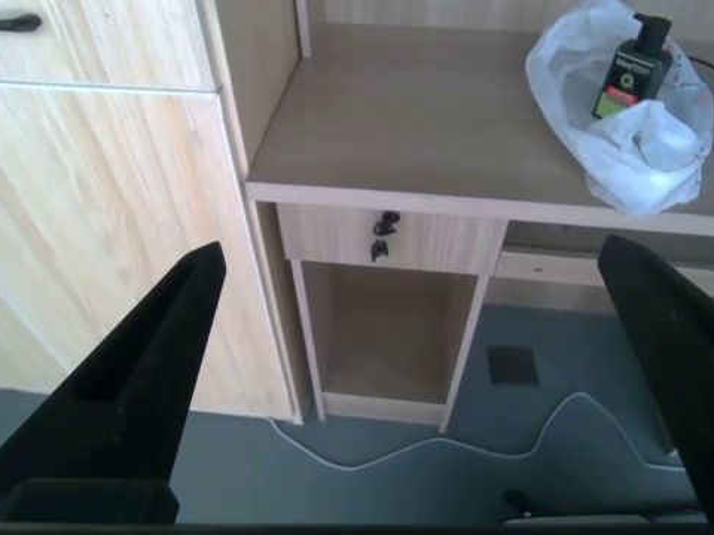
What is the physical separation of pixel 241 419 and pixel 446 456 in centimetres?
44.0

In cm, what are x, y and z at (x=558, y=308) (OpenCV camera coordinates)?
(49.7, 10.2, 119.3)

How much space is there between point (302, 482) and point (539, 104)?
31.42 inches

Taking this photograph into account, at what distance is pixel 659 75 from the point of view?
1.882ft

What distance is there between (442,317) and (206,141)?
27.46 inches

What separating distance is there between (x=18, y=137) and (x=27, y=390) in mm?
697

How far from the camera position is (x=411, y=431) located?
102.0cm

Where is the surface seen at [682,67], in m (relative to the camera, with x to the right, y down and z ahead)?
(0.403, -0.248, 0.600)

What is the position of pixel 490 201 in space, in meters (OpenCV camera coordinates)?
(0.147, -0.073, 0.540)

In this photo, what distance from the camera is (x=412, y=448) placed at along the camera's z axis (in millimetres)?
1000

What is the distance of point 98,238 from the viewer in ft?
2.100

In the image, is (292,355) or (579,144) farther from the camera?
(292,355)

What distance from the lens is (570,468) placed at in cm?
96.5

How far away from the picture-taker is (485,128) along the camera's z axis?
24.68 inches

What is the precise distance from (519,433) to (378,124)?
0.727 metres

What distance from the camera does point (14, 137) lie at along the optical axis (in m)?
0.539

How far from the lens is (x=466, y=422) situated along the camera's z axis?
1.028 metres

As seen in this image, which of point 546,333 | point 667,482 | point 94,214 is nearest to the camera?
point 94,214

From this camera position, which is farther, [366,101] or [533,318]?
[533,318]

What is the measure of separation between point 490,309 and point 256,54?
0.853m

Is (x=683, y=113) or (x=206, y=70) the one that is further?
(x=683, y=113)

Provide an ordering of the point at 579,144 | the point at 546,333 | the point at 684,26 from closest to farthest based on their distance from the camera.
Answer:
the point at 579,144, the point at 684,26, the point at 546,333

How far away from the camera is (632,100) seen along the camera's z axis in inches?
23.54
